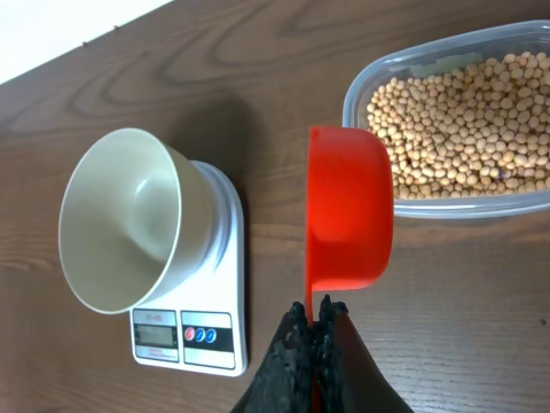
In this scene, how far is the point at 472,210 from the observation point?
22.1cm

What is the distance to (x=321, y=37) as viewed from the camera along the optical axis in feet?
1.24

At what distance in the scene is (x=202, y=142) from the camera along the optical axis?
44.4 centimetres

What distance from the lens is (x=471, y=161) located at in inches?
9.43

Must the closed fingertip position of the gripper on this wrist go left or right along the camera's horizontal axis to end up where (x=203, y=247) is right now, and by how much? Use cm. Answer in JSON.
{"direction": "left", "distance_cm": 7.1}

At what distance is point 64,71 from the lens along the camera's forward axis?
626 millimetres

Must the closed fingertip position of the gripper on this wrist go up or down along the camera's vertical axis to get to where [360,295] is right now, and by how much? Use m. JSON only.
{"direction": "down", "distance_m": 0.043}

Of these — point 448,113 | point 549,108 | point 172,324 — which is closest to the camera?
point 549,108

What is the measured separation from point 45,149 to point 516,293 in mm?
671

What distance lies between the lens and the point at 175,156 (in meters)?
0.32

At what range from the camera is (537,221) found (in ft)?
0.84

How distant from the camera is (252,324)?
14.68 inches

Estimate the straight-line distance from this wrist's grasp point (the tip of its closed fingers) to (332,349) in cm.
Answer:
2.4

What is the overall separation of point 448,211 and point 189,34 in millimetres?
402

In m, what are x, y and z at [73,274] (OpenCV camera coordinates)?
(-0.190, 0.065, 0.367)

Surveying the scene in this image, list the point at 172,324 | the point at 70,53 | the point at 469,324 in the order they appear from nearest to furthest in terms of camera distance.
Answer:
the point at 469,324, the point at 172,324, the point at 70,53

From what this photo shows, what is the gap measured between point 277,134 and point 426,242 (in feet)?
0.61

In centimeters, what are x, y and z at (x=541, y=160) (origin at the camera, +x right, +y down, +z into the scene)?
(16.8, -2.9, 22.1)

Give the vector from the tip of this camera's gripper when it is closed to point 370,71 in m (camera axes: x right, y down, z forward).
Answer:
(0.062, -0.132, 0.170)

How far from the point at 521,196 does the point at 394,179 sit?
81mm

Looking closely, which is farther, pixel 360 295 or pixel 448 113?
pixel 360 295

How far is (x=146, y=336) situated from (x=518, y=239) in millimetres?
379

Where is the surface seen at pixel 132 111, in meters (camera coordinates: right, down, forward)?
(-0.193, -0.129, 0.519)

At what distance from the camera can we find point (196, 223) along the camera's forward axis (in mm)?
324

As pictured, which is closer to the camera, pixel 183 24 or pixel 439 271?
pixel 439 271

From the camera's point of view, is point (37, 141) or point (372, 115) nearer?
point (372, 115)

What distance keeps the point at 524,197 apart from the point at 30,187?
686 mm
